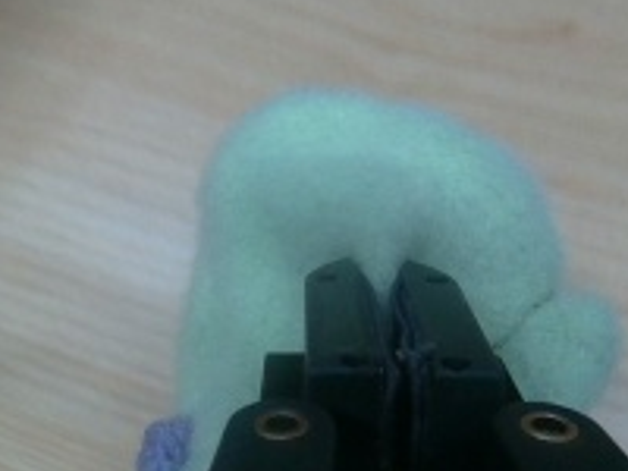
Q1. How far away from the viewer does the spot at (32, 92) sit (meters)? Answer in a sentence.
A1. The distance from the camera to the spot at (32, 92) is 0.229 m.

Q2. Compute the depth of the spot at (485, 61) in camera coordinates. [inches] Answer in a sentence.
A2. In this image, the depth of the spot at (485, 61) is roughly 9.0 in.

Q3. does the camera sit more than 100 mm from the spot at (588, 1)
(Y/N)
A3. Y

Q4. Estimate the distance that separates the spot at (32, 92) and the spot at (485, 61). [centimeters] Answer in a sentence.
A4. The spot at (485, 61) lies at a distance from the spot at (32, 92) of about 14.9 cm.

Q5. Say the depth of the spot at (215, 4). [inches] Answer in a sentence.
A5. The spot at (215, 4) has a depth from the camera of 9.8 in.

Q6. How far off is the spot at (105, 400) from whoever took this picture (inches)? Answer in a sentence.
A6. From the lens, the spot at (105, 400) is about 6.7 in away.

